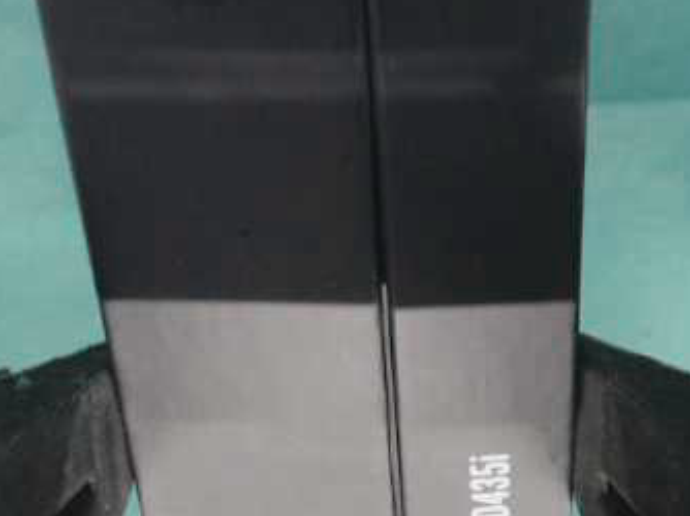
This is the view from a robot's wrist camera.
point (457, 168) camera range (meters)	0.129
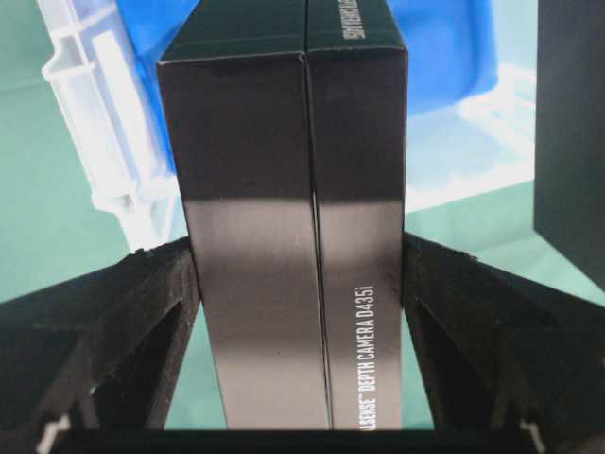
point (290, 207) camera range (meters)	0.139
